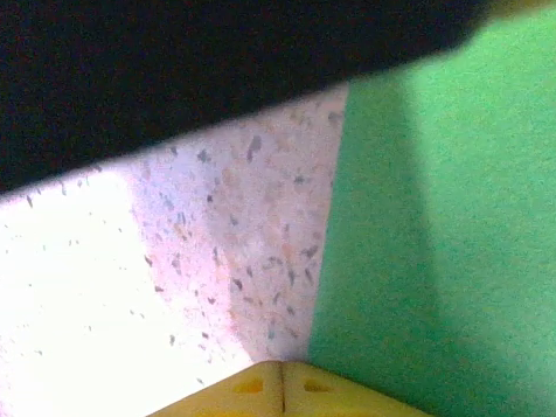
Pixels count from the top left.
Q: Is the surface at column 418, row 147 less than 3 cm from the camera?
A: no
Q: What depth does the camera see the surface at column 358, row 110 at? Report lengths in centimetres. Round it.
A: 7 cm
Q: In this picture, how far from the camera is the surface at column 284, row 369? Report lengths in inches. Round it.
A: 3 in
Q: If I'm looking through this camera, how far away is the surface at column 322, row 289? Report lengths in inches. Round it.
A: 3 in
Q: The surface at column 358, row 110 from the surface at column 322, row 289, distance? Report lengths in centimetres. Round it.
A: 3 cm
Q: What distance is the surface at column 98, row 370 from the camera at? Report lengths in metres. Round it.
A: 0.15 m
